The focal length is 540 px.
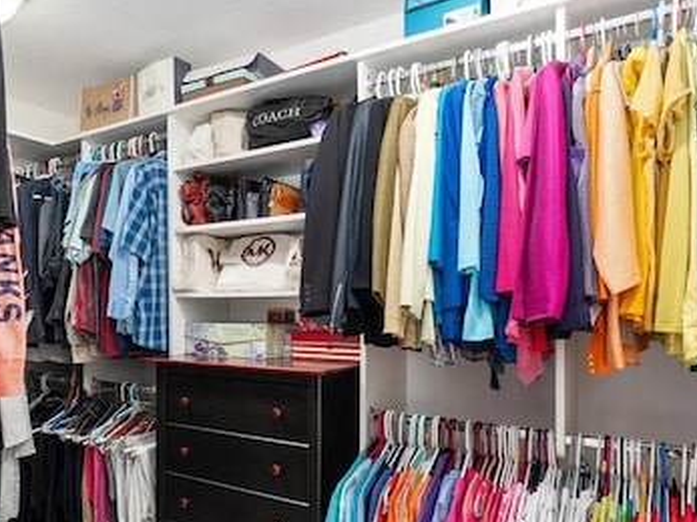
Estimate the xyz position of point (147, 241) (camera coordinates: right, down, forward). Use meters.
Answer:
(-0.87, -0.08, 2.22)

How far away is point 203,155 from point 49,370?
1675 millimetres

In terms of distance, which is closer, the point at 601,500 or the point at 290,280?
the point at 601,500

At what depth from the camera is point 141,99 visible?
2526 mm

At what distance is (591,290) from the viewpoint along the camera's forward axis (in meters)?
1.35

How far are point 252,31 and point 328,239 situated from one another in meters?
1.32

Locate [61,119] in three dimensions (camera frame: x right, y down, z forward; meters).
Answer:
(-1.79, -0.87, 3.23)

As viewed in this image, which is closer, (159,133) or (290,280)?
(290,280)

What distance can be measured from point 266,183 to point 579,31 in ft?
4.00

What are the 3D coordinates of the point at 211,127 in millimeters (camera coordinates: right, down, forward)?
(-599, -563, 2311)

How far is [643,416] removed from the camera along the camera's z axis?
183cm

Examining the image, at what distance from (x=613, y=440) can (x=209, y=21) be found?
2.19 m

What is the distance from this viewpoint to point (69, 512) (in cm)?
227

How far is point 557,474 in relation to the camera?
5.16 ft

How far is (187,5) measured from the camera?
222cm

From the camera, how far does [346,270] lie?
160 cm

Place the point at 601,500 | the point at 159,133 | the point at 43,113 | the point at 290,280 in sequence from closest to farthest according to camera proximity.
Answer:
the point at 601,500 → the point at 290,280 → the point at 159,133 → the point at 43,113

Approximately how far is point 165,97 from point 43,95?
1076mm

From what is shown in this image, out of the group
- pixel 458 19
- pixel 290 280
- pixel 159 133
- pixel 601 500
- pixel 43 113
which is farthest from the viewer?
pixel 43 113

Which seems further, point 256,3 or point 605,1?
point 256,3

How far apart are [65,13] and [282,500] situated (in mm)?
2121

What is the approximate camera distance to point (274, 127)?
84.3 inches

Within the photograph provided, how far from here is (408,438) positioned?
181 cm
